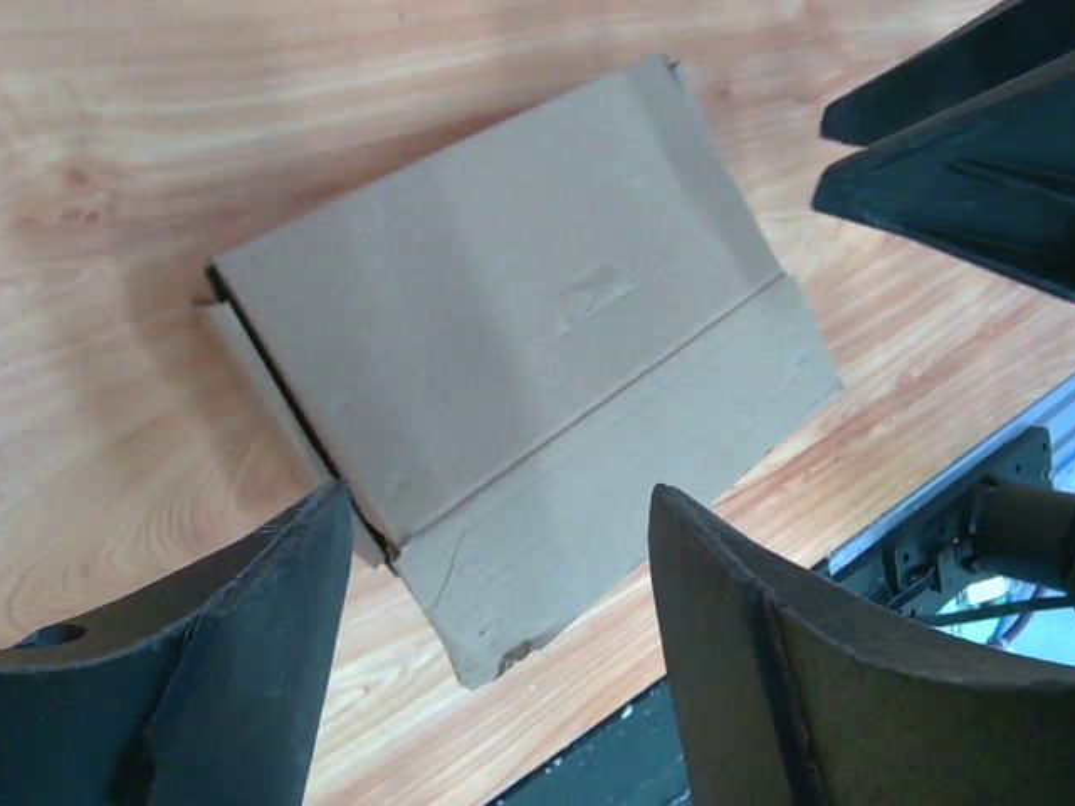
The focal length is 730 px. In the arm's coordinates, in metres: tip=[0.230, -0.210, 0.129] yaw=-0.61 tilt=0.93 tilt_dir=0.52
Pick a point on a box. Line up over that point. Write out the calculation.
Box: at (524, 340)
Going straight down, the gripper lands at: (398, 459)
Error right in the image ≈ 0.040 m
Error up in the image ≈ 0.033 m
Image right, in the arm's axes = (cos(yaw), sin(yaw)) = (cos(-0.61), sin(-0.61)) = (0.820, -0.573)
Image up, in the arm's axes = (-sin(yaw), cos(yaw)) = (0.573, 0.820)
Move = error right × image right + error up × image up = 0.040 × (0.820, -0.573) + 0.033 × (0.573, 0.820) = (0.052, 0.004) m
Goal = tip + move = (0.230, -0.210) + (0.052, 0.004) = (0.282, -0.206) m
Length of the move = √(0.052² + 0.004²) = 0.052 m
Lined up before moving (within 0.02 m)? 0.052 ≥ 0.02, so no
